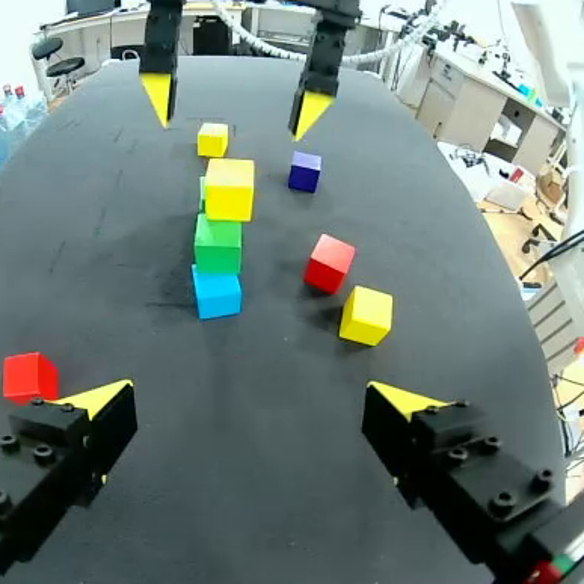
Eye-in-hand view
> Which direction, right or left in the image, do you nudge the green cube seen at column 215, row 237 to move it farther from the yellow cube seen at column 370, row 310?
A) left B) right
A)
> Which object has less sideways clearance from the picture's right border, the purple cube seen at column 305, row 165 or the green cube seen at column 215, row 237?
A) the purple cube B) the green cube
A)
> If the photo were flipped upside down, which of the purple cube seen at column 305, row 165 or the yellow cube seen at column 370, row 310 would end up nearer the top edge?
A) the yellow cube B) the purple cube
A)
